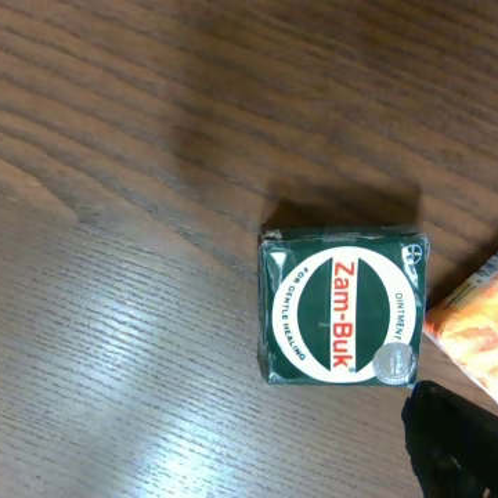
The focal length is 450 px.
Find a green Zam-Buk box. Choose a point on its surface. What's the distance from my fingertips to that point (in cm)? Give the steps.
Where the fingertips would meet: at (179, 409), depth: about 9.5 cm
Green Zam-Buk box: at (340, 275), depth: about 17.2 cm
Ahead = object depth - fingertip depth = 17.2 - 9.5 = 7.7 cm
Right of the fingertips: about 6.1 cm
Down from the fingertips: about -2.4 cm
Distance = sqrt(ahead^2 + right^2 + down^2) = sqrt(7.7^2 + 6.1^2 + (-2.4)^2) = 10.1 cm
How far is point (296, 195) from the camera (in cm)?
19.4
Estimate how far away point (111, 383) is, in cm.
22.0
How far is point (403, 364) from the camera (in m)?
0.175
